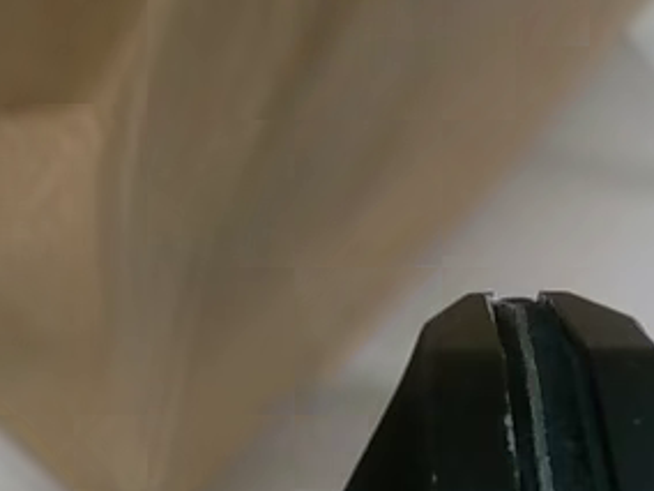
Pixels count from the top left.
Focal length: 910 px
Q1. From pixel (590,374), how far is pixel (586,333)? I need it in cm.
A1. roughly 0.6 cm

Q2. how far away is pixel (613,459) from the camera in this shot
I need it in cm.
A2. roughly 6.2 cm

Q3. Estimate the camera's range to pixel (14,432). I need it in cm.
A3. roughly 15.9 cm

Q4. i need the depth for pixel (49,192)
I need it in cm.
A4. roughly 15.9 cm

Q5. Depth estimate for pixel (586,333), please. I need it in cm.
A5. roughly 7.5 cm

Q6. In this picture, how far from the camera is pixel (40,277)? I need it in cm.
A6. roughly 15.7 cm

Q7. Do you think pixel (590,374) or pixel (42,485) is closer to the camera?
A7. pixel (590,374)

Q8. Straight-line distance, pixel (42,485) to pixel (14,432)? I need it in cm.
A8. roughly 1.0 cm

